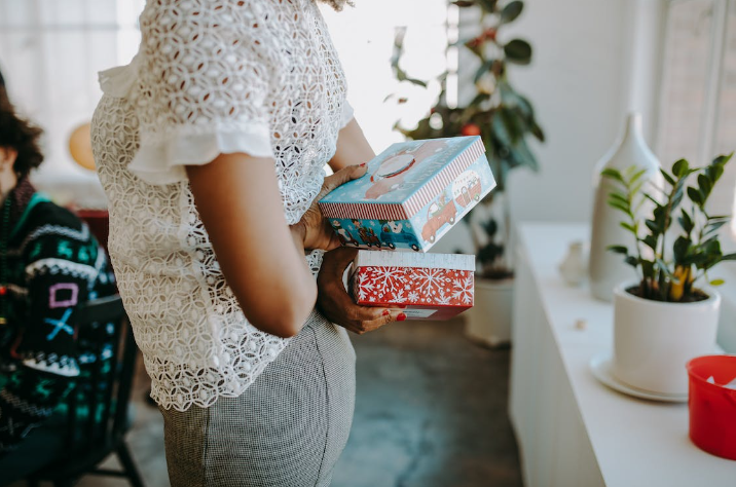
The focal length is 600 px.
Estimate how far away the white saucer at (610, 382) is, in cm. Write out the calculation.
Edge pixels: (593, 357), (683, 403)
True size ≈ 18.1 cm
Apparent size = √((683 − 593)² + (403 − 357)²) = 101 px
Depth = focal length × true size ÷ apparent size = 600 × 18.1 ÷ 101 = 107.5 cm
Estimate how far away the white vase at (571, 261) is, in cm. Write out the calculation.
Edge pixels: (573, 241), (573, 286)
True size ≈ 12.9 cm
Apparent size = 286 − 241 = 45 px
Depth = focal length × true size ÷ apparent size = 600 × 12.9 ÷ 45 = 172.0 cm
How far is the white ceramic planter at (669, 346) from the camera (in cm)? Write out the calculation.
Edge pixels: (631, 284), (631, 387)
True size ≈ 17.0 cm
Apparent size = 387 − 284 = 103 px
Depth = focal length × true size ÷ apparent size = 600 × 17.0 ÷ 103 = 99.0 cm
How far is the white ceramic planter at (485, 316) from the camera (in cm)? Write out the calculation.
Edge pixels: (489, 279), (489, 347)
True size ≈ 35.8 cm
Apparent size = 347 − 279 = 68 px
Depth = focal length × true size ÷ apparent size = 600 × 35.8 ÷ 68 = 315.9 cm
